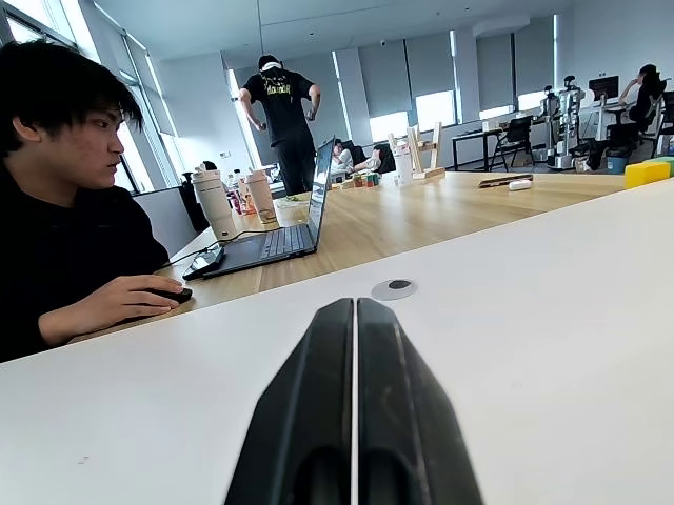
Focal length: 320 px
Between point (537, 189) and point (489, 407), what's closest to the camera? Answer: point (489, 407)
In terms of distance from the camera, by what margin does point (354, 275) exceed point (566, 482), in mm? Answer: 283 mm
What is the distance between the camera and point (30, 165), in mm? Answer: 552 mm
